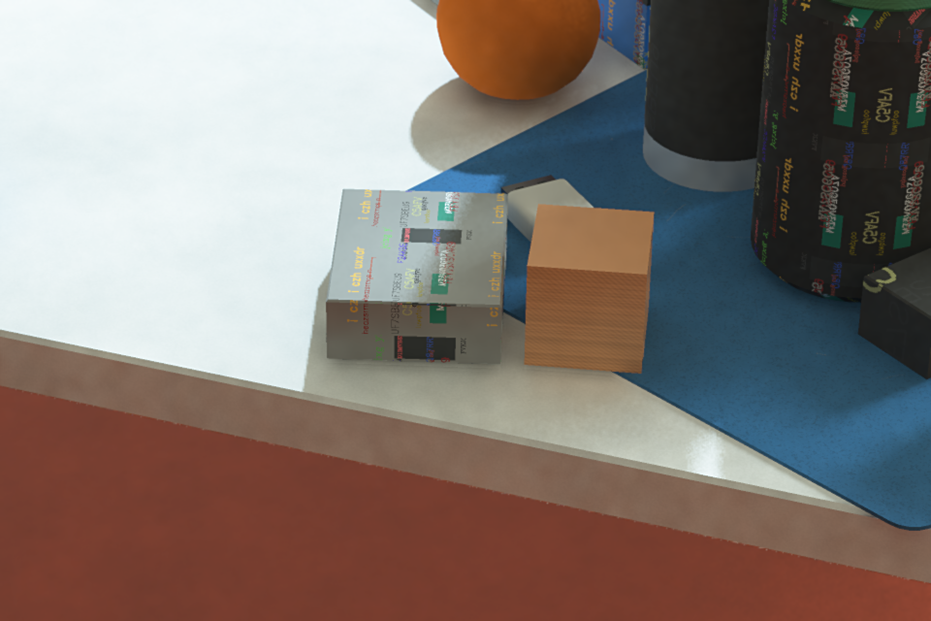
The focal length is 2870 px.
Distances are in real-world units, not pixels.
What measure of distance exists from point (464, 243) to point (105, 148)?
0.201 m

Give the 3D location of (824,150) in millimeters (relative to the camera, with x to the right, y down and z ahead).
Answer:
(140, -62, 1123)

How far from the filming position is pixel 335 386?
3.646 ft

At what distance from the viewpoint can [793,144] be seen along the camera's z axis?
1131mm

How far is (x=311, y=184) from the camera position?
4.060 feet

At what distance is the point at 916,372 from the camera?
3.673ft

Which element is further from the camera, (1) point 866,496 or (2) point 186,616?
(2) point 186,616

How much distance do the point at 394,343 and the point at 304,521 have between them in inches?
38.07

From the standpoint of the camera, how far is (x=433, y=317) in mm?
1110

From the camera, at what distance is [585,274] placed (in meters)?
1.096

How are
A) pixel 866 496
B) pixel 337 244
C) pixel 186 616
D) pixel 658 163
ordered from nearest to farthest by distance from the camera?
pixel 866 496 < pixel 337 244 < pixel 658 163 < pixel 186 616

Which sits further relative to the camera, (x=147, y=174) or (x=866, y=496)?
(x=147, y=174)

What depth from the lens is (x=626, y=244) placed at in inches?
43.74

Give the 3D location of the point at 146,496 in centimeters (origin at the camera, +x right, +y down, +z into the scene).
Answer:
(-23.2, 13.5, 209.3)

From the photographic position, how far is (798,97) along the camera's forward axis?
111.9cm

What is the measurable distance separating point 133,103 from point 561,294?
0.925ft

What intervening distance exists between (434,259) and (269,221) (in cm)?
10.7
